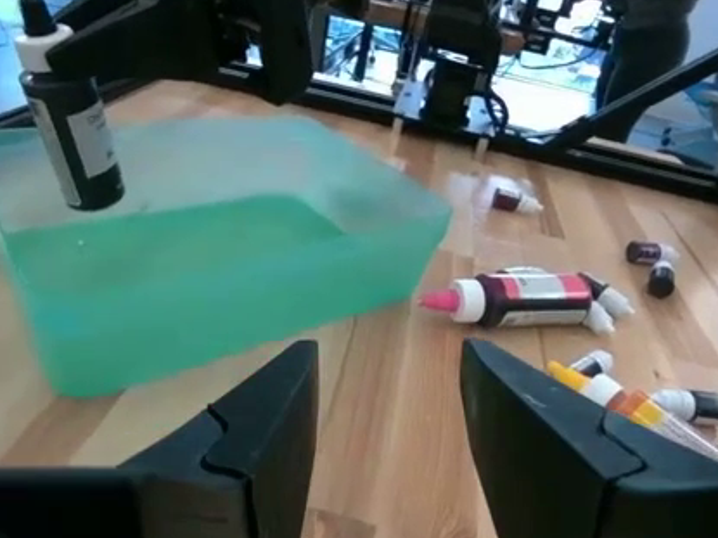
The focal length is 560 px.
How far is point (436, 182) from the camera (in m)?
0.585
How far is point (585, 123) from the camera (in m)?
0.673
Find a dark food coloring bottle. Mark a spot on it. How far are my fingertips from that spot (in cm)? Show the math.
Where the fingertips would meet: at (394, 367), depth ≈ 11.0 cm
Dark food coloring bottle: at (71, 113), depth ≈ 28.0 cm
Ahead = object depth - fingertip depth = 28.0 - 11.0 = 17.0 cm
Right of the fingertips ≈ -14.6 cm
Down from the fingertips ≈ -9.8 cm
Distance = √(ahead² + right² + down²) = √(17.0² + (-14.6)² + (-9.8)²) = 24.5 cm
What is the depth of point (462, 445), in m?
0.285
